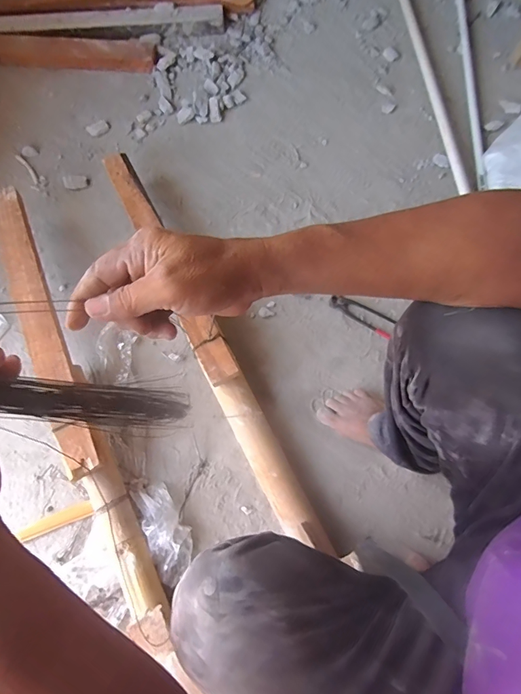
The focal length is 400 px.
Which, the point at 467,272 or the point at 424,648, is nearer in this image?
the point at 467,272

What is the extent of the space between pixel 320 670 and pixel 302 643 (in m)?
0.024

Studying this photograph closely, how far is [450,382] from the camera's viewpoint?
32.9 centimetres

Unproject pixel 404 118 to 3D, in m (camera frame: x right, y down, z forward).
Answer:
(0.336, -0.533, 0.940)

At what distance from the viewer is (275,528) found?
2.364 ft

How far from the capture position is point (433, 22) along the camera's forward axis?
99.8 centimetres

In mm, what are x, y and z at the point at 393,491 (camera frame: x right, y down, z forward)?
(241, 262, 730)

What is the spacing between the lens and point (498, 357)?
0.305 meters

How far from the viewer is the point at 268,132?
36.50 inches

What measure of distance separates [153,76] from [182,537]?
1010mm

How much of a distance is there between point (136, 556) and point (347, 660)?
43.1 centimetres

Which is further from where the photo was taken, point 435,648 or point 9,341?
point 9,341

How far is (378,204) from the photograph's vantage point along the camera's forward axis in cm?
85.7

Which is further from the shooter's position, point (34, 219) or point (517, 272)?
point (34, 219)

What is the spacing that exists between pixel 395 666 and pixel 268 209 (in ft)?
2.635

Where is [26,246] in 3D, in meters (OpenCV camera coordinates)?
(-0.438, -0.189, 0.757)

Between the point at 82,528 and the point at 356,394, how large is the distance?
1.819 ft

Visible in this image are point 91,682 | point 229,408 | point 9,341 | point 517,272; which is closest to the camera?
point 91,682

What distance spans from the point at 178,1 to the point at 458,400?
44.46 inches

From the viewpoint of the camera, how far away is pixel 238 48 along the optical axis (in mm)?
987

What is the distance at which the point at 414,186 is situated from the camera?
0.888m

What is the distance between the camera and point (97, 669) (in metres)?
0.244

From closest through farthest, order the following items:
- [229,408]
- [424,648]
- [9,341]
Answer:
[424,648] < [229,408] < [9,341]
